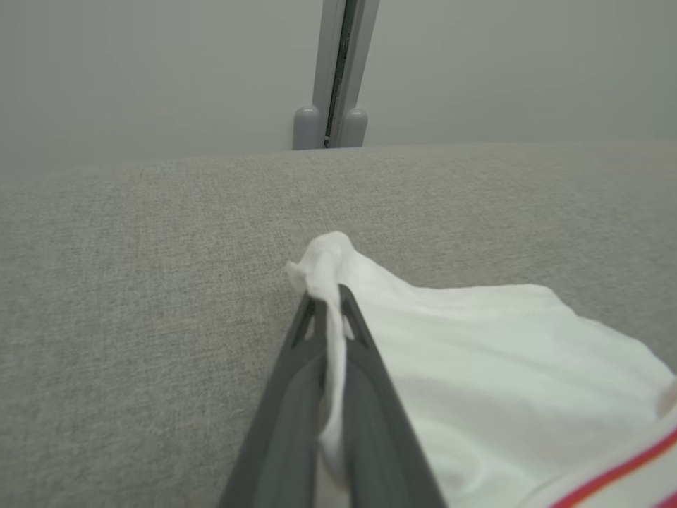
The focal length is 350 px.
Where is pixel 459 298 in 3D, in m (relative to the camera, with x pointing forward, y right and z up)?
(0.142, 0.050, -0.019)

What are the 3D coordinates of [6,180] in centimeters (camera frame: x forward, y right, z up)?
(17.5, -17.4, 3.9)

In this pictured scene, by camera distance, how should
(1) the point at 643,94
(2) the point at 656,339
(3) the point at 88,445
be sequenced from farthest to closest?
(1) the point at 643,94 > (2) the point at 656,339 > (3) the point at 88,445

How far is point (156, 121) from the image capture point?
1.539 ft

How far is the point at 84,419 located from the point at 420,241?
0.16 meters

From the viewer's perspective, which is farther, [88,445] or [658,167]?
[658,167]

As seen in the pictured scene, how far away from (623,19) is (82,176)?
802mm

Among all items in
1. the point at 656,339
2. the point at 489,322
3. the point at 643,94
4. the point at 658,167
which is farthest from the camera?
the point at 643,94

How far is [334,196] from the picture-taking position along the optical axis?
0.20 metres

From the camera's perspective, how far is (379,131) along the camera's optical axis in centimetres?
59.5

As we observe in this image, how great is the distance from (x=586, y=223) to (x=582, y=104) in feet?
2.05

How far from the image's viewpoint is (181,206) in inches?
6.93

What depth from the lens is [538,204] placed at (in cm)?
23.1

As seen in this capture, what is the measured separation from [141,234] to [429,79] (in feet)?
1.73

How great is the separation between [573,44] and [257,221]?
26.75 inches

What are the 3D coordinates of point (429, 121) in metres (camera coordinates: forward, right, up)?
(0.608, 0.158, 0.231)

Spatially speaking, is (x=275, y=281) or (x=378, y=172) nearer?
(x=275, y=281)

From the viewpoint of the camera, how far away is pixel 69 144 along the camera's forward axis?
1.475 feet

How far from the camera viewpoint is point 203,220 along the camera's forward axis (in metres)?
0.17

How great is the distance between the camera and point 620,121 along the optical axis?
29.93 inches

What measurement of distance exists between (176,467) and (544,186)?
0.28m

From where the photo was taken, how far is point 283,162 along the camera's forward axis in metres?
0.23
